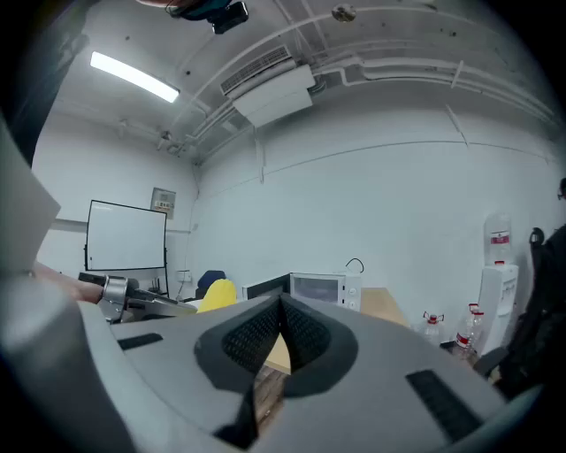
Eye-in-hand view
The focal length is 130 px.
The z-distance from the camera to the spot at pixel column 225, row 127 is 179.2 centimeters.
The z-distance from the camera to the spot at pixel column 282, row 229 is 143.6 centimeters.
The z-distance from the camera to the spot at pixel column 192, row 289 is 207.1 centimeters.
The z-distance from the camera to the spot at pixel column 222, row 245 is 186.3 centimeters.
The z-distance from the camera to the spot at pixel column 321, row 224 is 125.1 centimeters.
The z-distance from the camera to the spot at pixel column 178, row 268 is 195.0 centimeters.
